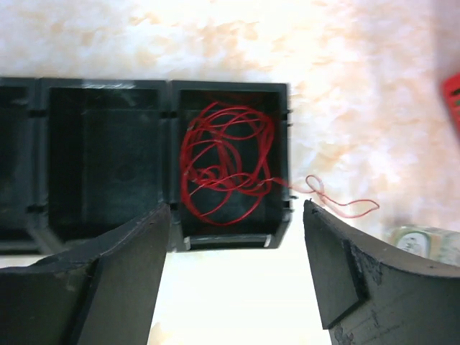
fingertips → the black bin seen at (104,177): 25 cm
